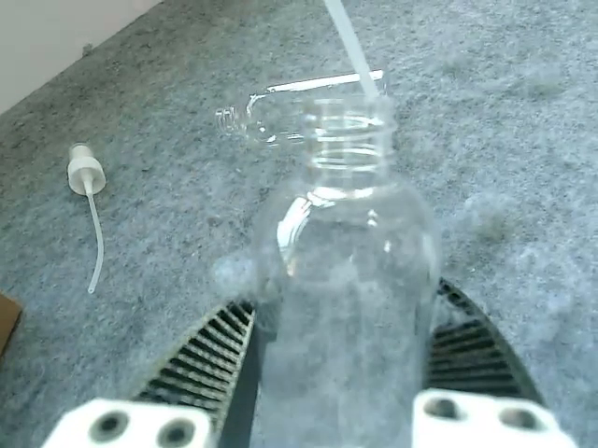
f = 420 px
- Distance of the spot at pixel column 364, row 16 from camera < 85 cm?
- Yes
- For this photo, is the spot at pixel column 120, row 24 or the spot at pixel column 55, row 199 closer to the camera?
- Looks like the spot at pixel column 55, row 199.
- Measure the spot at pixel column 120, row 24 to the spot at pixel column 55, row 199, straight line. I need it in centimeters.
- approx 24.4 cm
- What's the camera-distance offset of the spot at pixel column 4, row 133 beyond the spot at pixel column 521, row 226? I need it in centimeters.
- 17.2 cm.
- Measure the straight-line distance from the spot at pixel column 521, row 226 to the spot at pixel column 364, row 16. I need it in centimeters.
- Around 23.3 cm.
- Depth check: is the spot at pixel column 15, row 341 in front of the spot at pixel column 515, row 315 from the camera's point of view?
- No
